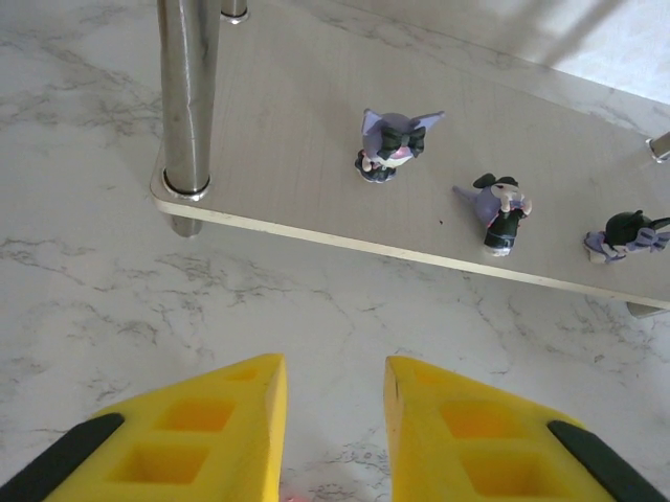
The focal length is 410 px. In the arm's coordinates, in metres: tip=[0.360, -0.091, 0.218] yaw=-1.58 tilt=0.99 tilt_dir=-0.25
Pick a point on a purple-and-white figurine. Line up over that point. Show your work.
Purple-and-white figurine: pixel (631, 232)
Where the gripper would land: (233, 415)
Error right in the image ~ 0.270 m
Error up in the image ~ 0.131 m
Image right, in the arm's axes = (cos(yaw), sin(yaw)) = (cos(-1.58), sin(-1.58)) = (-0.009, -1.000)
Image up, in the arm's axes = (-sin(yaw), cos(yaw)) = (1.000, -0.009)
Move = error right * image right + error up * image up = 0.270 * (-0.009, -1.000) + 0.131 * (1.000, -0.009) = (0.129, -0.271) m
Goal = tip + move = (0.360, -0.091) + (0.129, -0.271) = (0.489, -0.362) m
Length of the move = sqrt(0.129**2 + (-0.271)**2) = 0.300 m
Lined up before the move (within 0.02 m)? 0.300 >= 0.02, so no
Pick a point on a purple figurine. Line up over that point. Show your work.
Purple figurine: pixel (500, 206)
Where the gripper would land: (233, 415)
Error right in the image ~ 0.159 m
Error up in the image ~ 0.137 m
Image right, in the arm's axes = (cos(yaw), sin(yaw)) = (cos(-1.58), sin(-1.58)) = (-0.009, -1.000)
Image up, in the arm's axes = (-sin(yaw), cos(yaw)) = (1.000, -0.009)
Move = error right * image right + error up * image up = 0.159 * (-0.009, -1.000) + 0.137 * (1.000, -0.009) = (0.136, -0.160) m
Goal = tip + move = (0.360, -0.091) + (0.136, -0.160) = (0.496, -0.251) m
Length of the move = sqrt(0.136**2 + (-0.160)**2) = 0.210 m
Lined up before the move (within 0.02 m)? 0.210 >= 0.02, so no
